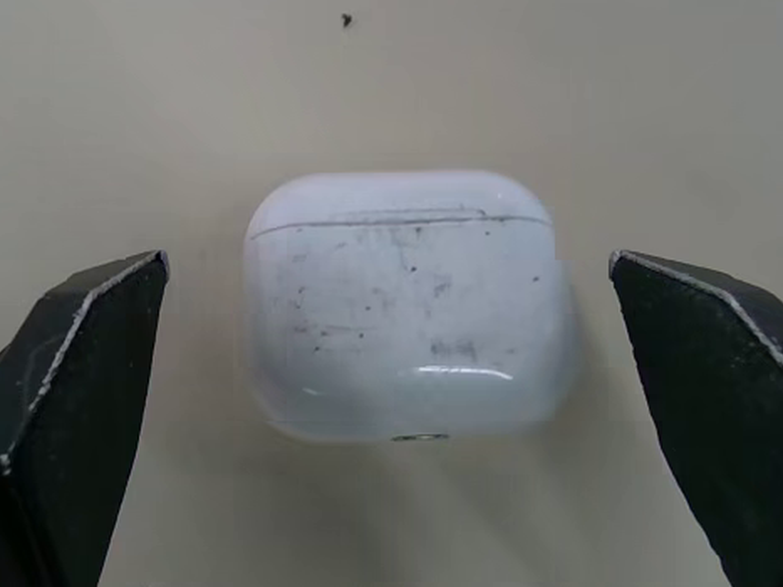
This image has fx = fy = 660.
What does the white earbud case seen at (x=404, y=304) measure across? 1.9 in.
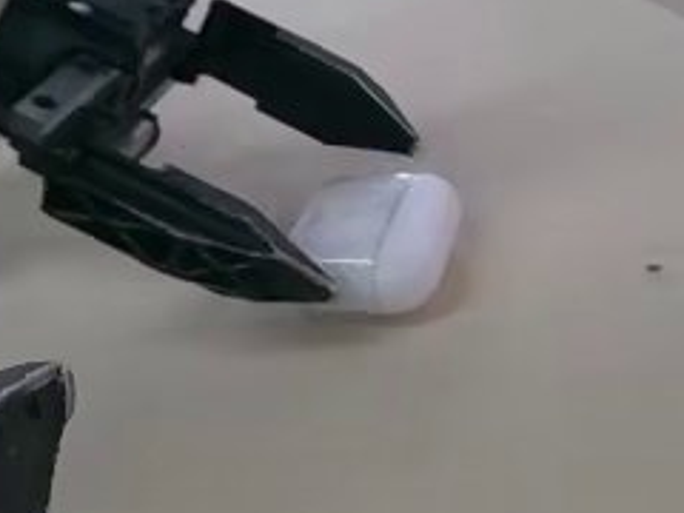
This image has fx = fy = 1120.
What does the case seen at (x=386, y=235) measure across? 1.6 in.
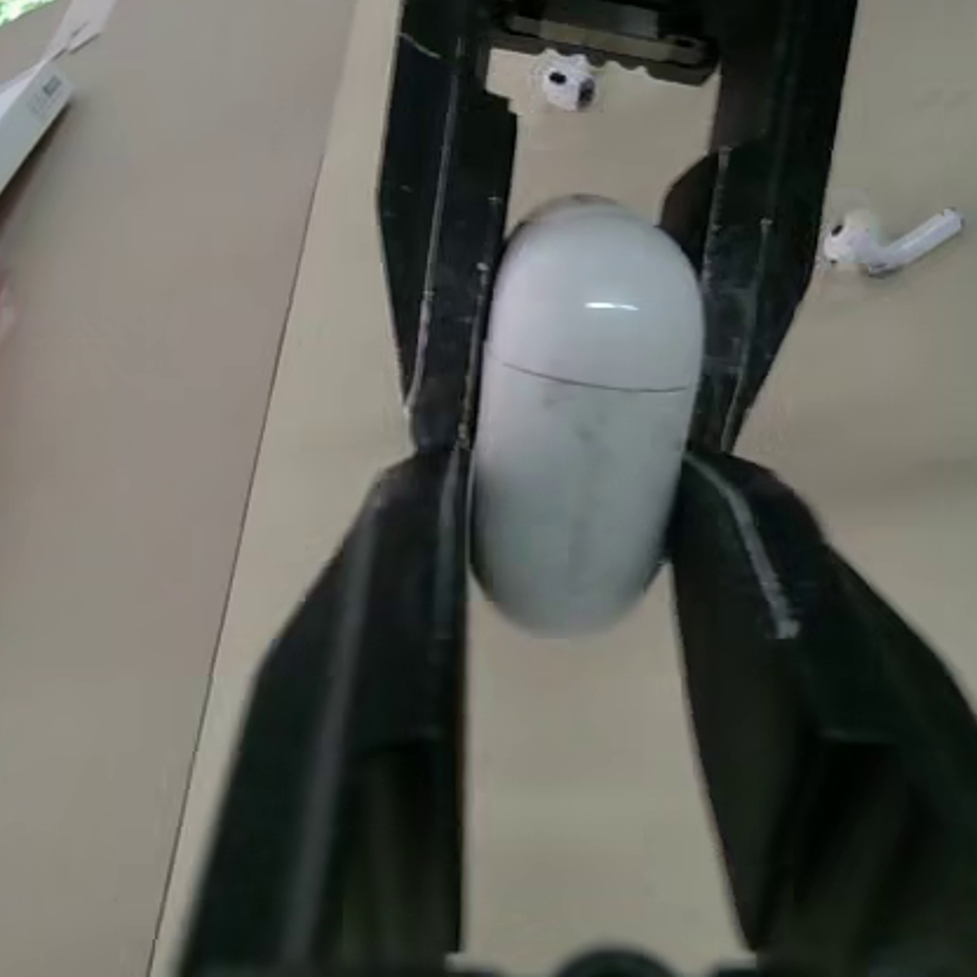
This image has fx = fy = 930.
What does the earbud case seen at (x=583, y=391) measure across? 0.8 in.
